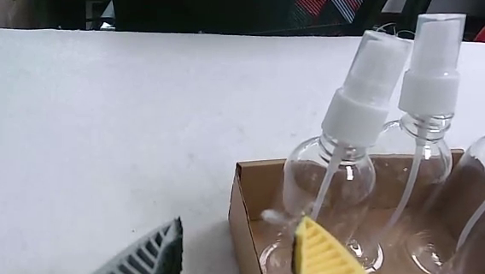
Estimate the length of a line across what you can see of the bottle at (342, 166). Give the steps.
Physical size: about 3.7 cm
Endpoints: (296, 147), (374, 180)
Size in the image = sqrt((374 - 296)^2 + (180 - 147)^2) = 85 px
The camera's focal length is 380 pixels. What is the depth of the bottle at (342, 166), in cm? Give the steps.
Depth = focal length * physical size / size in the image = 380 * 3.7 / 85 = 16.5 cm
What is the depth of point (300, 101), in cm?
36.9
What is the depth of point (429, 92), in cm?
16.1
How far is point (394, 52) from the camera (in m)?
0.136
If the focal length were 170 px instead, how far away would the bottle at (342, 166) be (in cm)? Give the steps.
Depth = focal length * physical size / size in the image = 170 * 3.7 / 85 = 7.4 cm
